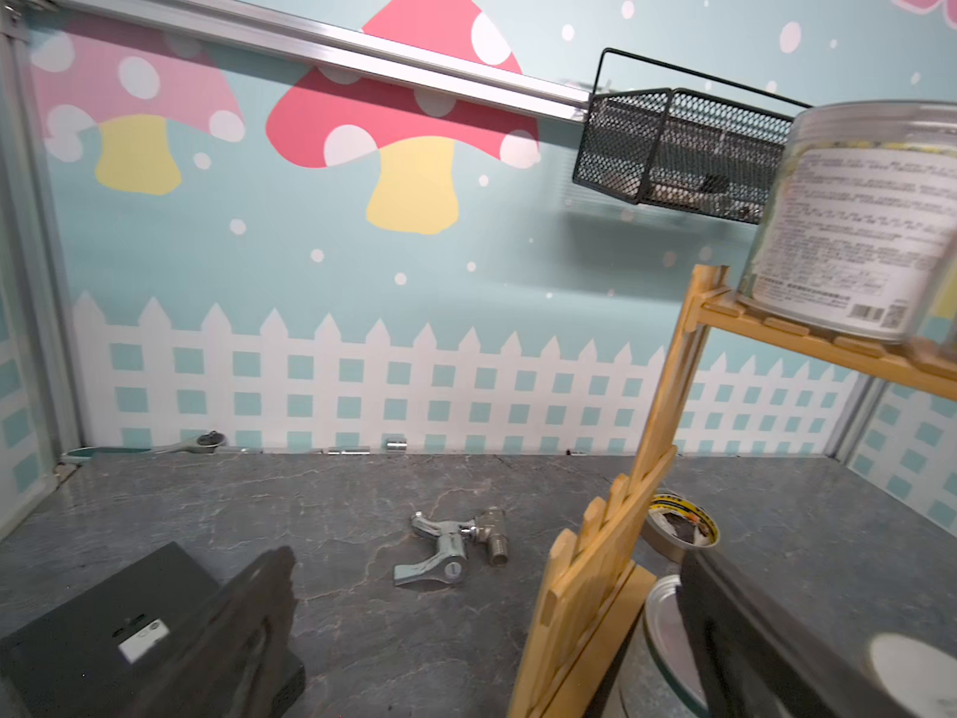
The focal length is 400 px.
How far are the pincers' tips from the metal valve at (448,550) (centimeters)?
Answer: 29.1 cm
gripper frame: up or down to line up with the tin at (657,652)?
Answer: down
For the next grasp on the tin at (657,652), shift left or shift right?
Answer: right
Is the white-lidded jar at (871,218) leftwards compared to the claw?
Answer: nope
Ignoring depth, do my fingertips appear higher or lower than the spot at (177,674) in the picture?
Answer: higher
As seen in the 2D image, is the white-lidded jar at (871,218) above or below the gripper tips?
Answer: above
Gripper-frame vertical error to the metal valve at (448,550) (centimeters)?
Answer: down by 22.6 cm
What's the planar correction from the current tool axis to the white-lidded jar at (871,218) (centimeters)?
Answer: right by 17.2 cm and up by 5.6 cm
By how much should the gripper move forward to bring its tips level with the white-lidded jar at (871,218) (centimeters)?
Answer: 12.0 cm
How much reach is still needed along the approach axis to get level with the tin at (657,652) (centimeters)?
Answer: 4.1 cm
